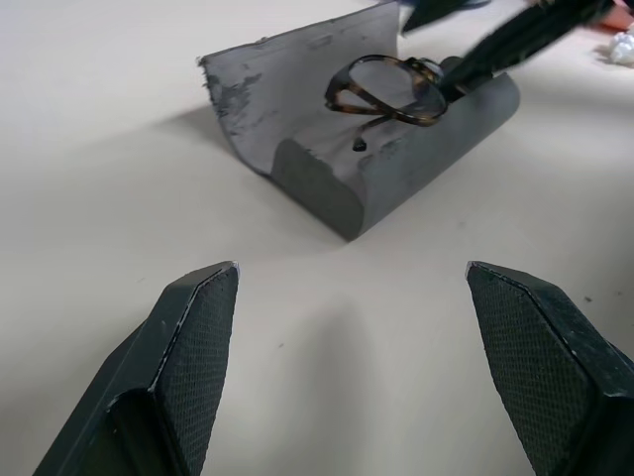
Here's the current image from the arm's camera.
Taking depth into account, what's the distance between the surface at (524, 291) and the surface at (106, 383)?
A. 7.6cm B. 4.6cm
A
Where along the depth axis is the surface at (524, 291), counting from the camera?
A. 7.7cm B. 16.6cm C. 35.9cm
A
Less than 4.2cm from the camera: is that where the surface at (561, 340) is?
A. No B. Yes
A
